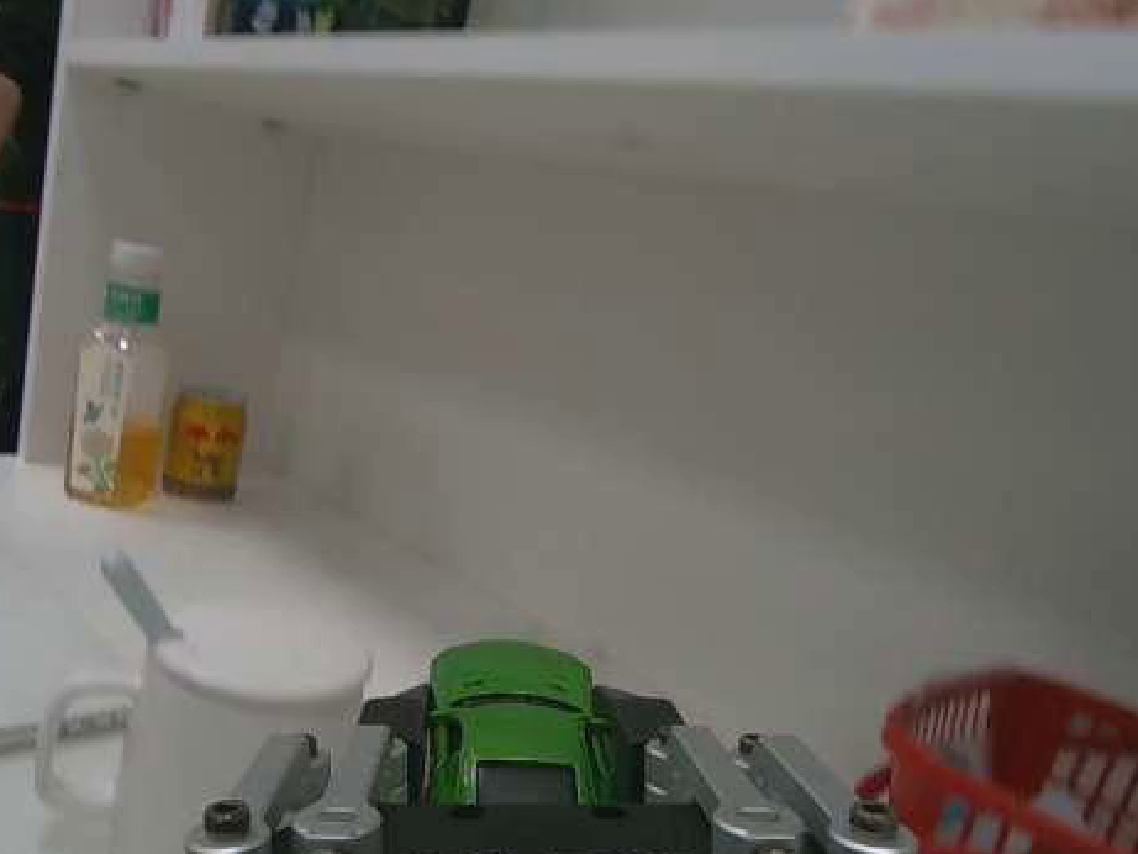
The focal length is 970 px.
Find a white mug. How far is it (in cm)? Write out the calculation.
Pixel: (245, 675)
Edges: (91, 813), (318, 619)
Apparent size = sqrt((318 - 91)^2 + (813 - 619)^2) = 299 px
True size: about 11.2 cm
Distance from the camera = focal length * true size / apparent size = 970 * 11.2 / 299 = 36.3 cm
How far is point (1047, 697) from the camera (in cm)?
45.9
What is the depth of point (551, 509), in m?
0.715
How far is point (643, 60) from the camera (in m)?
0.358
